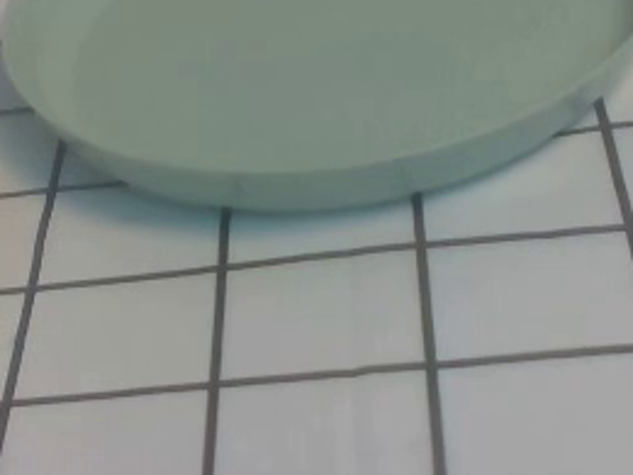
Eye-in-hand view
* **far object the point at (512,222) vs the point at (164,81):** the point at (164,81)
* **true distance the point at (49,429) to the point at (512,222):** 134 millimetres
* **closer one (the point at (237,40), the point at (244,276)):** the point at (244,276)
* **the point at (30,200) rearward offset from the point at (49,429):** 80 millimetres
* **the point at (244,276) to the point at (237,40) straight line:** 121 millimetres
